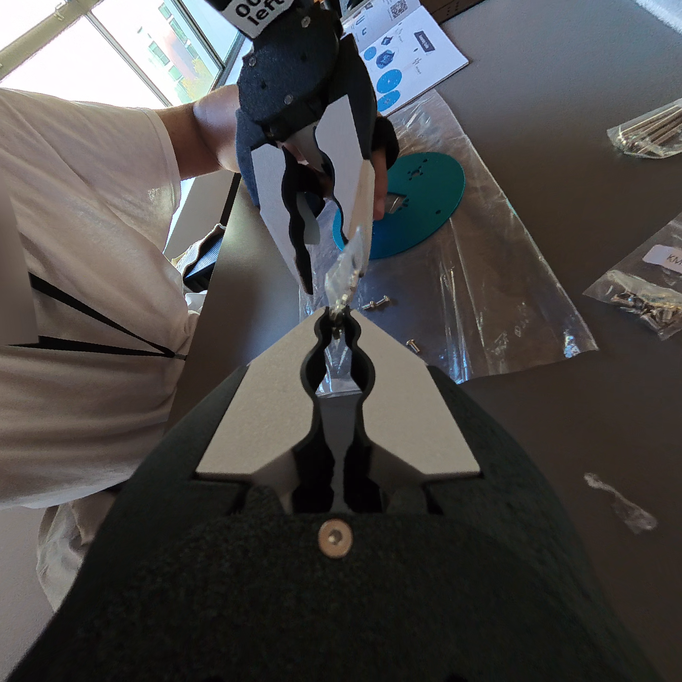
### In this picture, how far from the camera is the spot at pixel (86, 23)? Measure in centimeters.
186.3cm.

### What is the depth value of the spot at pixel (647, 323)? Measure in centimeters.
It's about 13.2cm away.

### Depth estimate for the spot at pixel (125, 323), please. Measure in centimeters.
That's 37.5cm.

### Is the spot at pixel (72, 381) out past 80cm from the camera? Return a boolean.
false

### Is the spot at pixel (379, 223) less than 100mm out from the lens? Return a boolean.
false

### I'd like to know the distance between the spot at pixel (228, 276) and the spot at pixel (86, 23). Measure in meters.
Around 2.933m.

